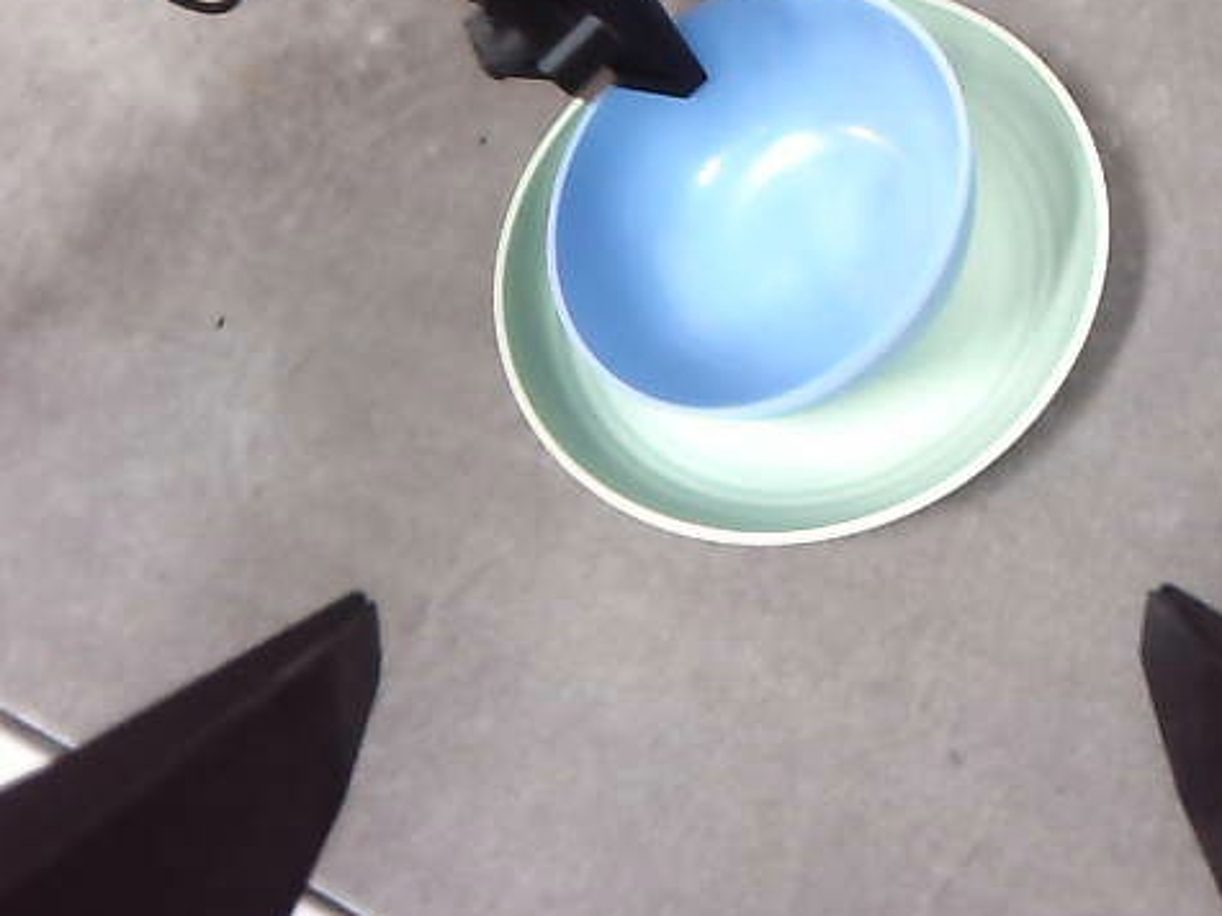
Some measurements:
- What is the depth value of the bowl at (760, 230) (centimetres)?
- About 39.4 centimeters.
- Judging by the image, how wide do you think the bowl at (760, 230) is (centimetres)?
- Looks like 14.1 centimeters.
